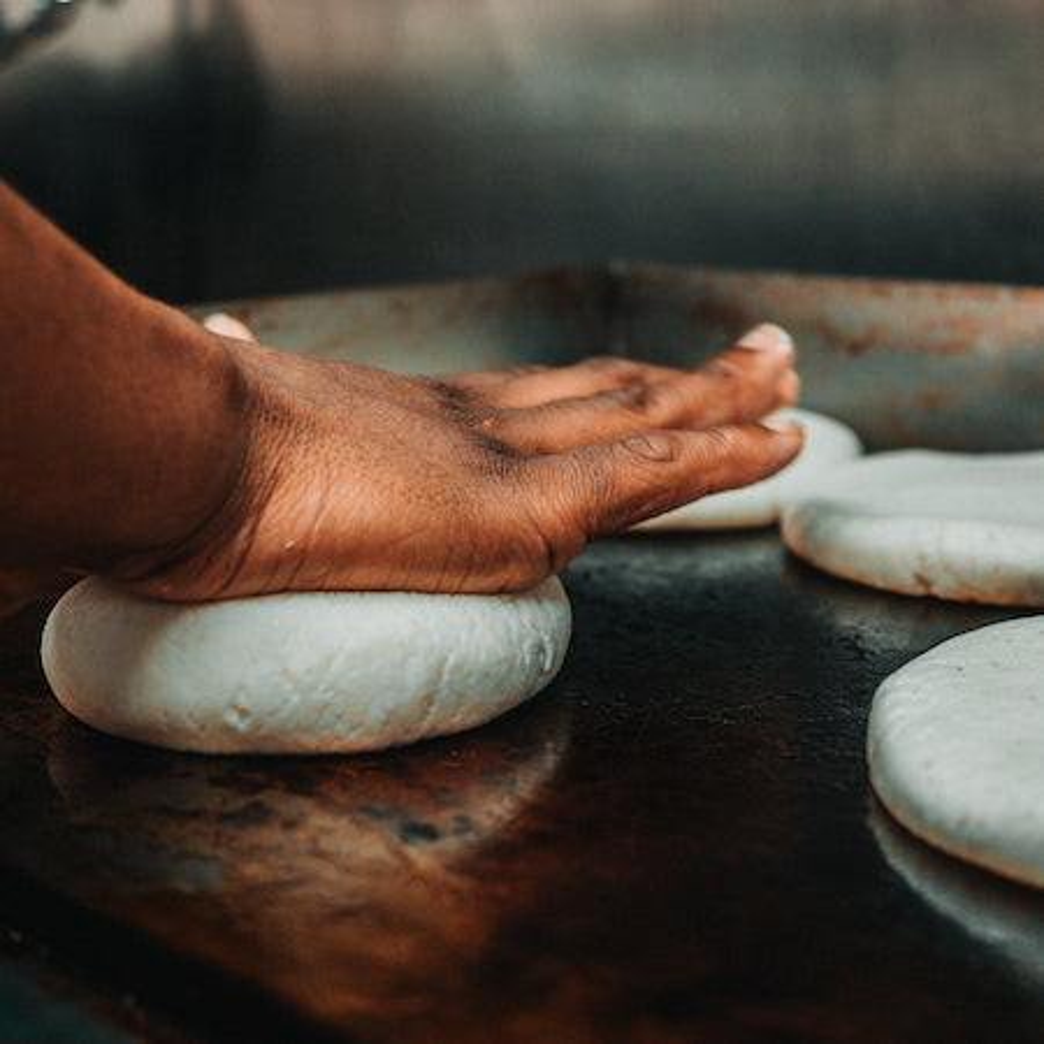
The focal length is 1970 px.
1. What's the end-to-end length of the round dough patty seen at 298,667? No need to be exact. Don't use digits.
twelve centimetres
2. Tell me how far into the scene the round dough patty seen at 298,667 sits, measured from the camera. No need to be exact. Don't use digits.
forty-six centimetres
